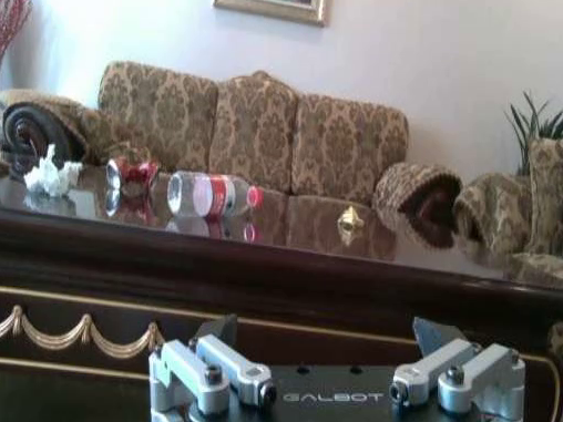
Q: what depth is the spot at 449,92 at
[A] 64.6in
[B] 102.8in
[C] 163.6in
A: B
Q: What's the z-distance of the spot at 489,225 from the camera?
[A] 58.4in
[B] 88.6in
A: A
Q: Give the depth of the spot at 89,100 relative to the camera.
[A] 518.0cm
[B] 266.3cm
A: B
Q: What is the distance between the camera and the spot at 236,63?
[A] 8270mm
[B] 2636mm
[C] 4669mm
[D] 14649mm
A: B
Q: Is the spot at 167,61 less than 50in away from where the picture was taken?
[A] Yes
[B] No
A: B
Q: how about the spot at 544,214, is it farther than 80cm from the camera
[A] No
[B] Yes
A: B
